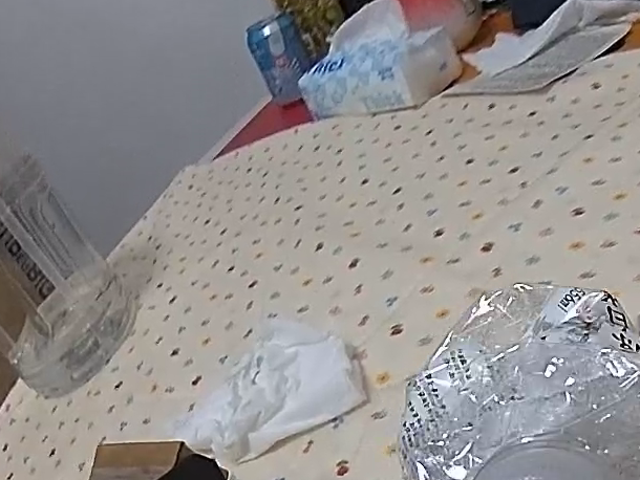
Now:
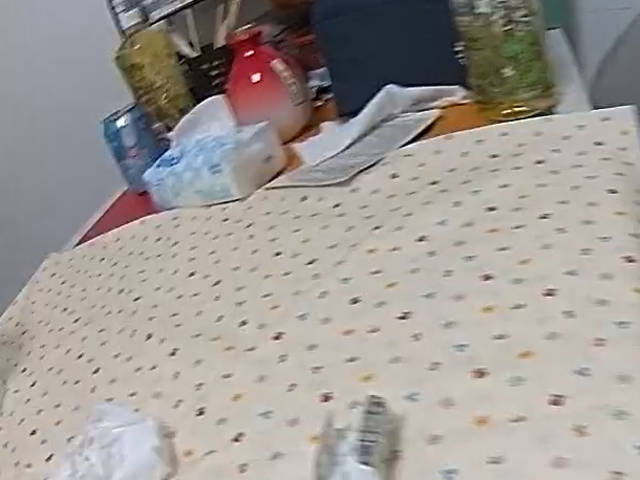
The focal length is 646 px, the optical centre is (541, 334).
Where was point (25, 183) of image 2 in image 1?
[149, 104]
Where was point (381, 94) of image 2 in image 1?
[566, 5]
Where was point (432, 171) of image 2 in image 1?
out of view
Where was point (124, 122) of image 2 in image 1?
[270, 30]
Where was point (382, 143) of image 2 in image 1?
[571, 54]
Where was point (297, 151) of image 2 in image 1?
[471, 61]
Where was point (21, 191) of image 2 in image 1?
[144, 112]
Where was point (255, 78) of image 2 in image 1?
out of view
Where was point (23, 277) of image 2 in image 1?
[145, 199]
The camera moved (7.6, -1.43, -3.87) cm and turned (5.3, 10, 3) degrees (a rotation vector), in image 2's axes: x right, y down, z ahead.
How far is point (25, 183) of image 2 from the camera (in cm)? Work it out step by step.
Same point in image 1: (149, 104)
Lens distortion: too large to triangulate
Depth by eye ≈ 103.4 cm
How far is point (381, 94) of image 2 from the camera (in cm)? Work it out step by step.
Same point in image 1: (566, 5)
Lens distortion: too large to triangulate
Depth by eye ≈ 63.8 cm
